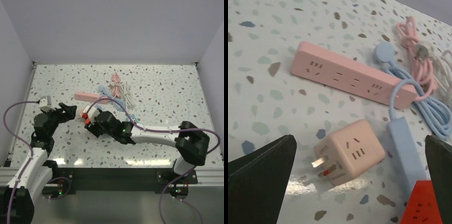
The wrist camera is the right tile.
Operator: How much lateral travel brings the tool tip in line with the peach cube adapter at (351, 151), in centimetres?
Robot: Just about 1.4 centimetres left.
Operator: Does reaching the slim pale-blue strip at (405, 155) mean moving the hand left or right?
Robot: It's right for the slim pale-blue strip at (405, 155).
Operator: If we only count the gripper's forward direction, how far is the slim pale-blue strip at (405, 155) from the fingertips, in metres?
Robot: Something like 0.069 metres.
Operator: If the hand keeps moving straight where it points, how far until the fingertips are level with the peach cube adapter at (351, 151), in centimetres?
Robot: 4.5 centimetres more.
